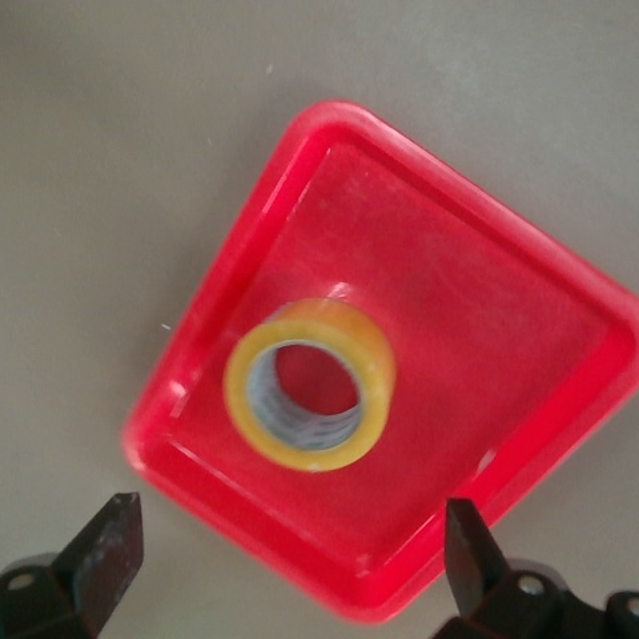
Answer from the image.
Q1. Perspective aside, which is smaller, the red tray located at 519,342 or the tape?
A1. the tape

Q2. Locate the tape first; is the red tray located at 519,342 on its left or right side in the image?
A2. right

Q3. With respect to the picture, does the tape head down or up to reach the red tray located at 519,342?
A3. up

